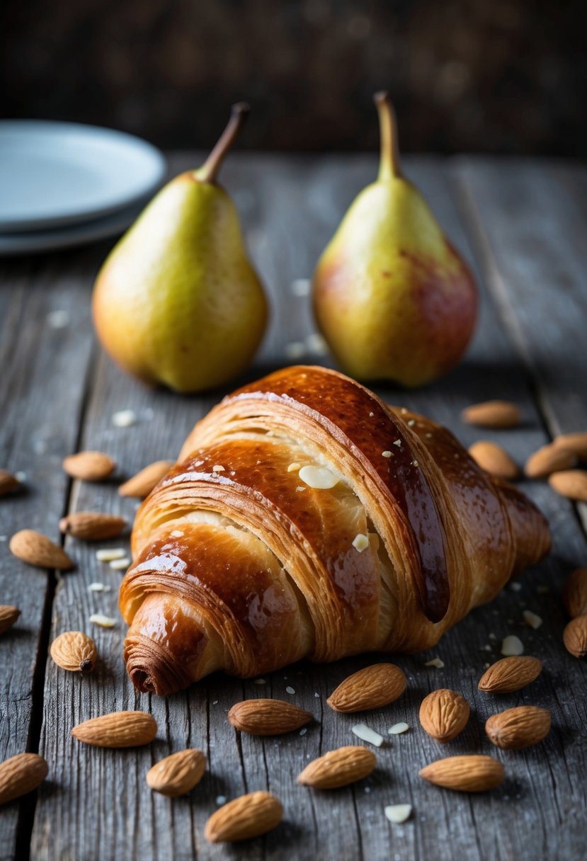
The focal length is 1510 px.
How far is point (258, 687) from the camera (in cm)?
43.3
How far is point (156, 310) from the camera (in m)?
0.553
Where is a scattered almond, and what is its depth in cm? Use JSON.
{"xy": [268, 716], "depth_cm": 41.4}
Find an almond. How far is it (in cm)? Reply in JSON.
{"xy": [117, 729], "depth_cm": 41.0}
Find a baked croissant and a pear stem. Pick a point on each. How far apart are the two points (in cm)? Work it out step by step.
Baked croissant: pixel (312, 535), depth ≈ 41.9 cm
Pear stem: pixel (387, 139), depth ≈ 58.5 cm
Offset in the image plane ≈ 14.5 cm
Depth offset = 58.5 − 41.9 = 16.6 cm
Straight-line distance = √(offset in the image plane² + depth offset²) = √(14.5² + 16.6²) = 22.0 cm
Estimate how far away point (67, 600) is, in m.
0.469
